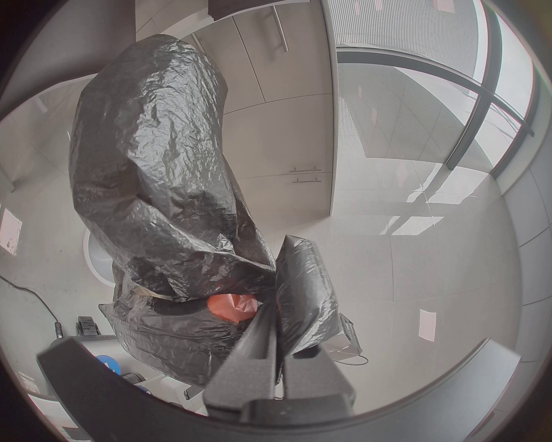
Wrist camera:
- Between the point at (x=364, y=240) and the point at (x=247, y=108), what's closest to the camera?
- the point at (x=247, y=108)
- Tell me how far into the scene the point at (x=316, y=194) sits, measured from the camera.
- 869 mm
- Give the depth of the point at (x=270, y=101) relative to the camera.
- 423 mm
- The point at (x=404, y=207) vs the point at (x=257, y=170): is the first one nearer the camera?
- no
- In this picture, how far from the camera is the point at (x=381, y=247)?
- 849 mm
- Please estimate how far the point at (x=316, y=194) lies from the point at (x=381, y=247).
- 544 mm
